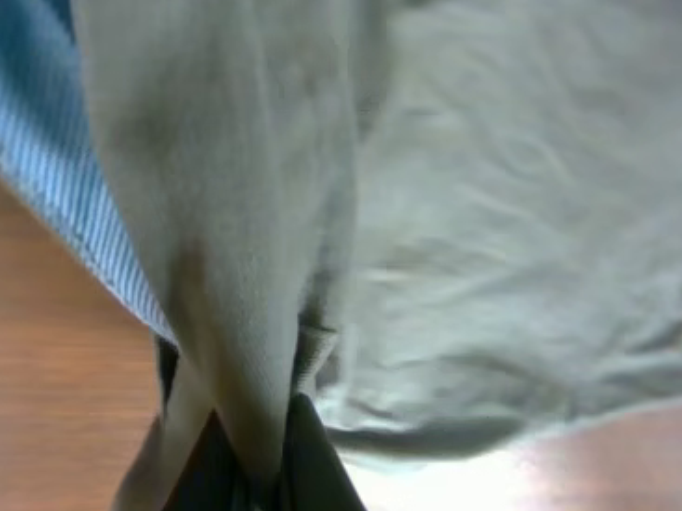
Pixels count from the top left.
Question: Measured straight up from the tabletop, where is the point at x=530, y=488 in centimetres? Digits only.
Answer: 0.0

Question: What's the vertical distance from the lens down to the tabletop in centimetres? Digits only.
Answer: 27.7

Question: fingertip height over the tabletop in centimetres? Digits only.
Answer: 20.0

